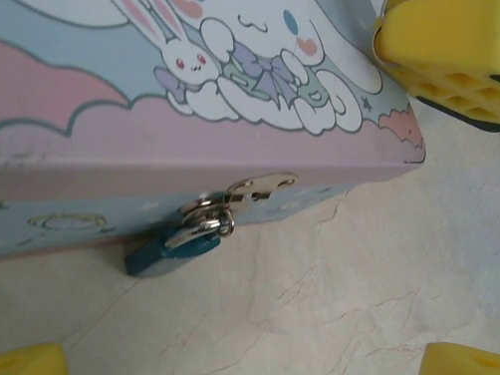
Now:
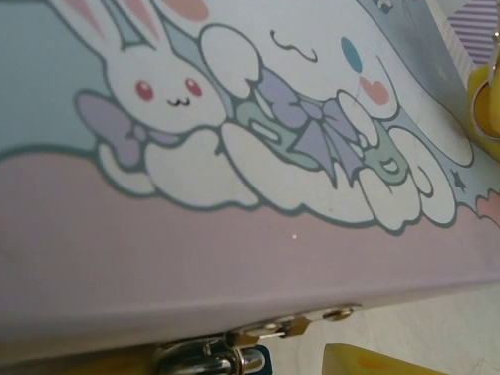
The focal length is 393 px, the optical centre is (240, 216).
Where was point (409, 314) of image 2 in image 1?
[355, 243]
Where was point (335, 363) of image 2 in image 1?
on the gripper
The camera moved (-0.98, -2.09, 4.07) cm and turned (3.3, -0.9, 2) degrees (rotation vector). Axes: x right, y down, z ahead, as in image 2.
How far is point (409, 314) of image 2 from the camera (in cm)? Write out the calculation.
Same point in image 1: (355, 243)
Lens distortion: small
Corrected for the turn = (355, 243) rotated by (-3.3, 0.9, -2) degrees = (364, 262)
Shift in y = 262 - 314 = -52 px
Pixels from centre = 262 - 216 = 46 px
Depth = (focal length * move down - pixels from centre * move ahead) / shift = (393 * (-2.09) - 46 * 4.07) / (-52) = (-821.37 - 187.22) / (-52) = -1008.59 / (-52) = 19.4 cm
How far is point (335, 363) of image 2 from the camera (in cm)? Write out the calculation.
Same point in image 1: it moves with the camera, so can't triangulate
Estimated depth ≈ 7.9 cm
